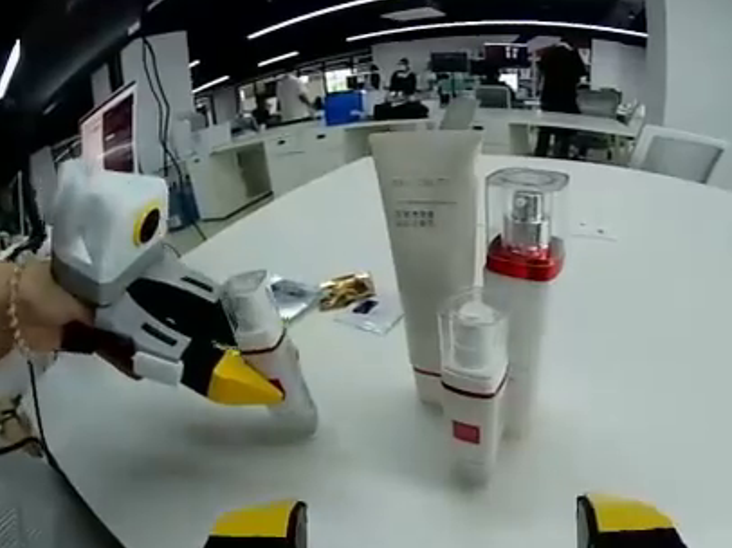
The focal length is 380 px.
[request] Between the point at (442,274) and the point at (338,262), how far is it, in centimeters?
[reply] My estimate is 31.9 cm.
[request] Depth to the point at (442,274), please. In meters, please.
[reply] Around 0.215 m.
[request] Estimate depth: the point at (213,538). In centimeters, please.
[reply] Its depth is about 7.8 cm.
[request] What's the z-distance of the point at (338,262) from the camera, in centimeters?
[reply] About 52.3 cm from the camera.
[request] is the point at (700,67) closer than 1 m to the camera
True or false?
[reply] false
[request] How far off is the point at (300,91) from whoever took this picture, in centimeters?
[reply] Approximately 431.6 cm.
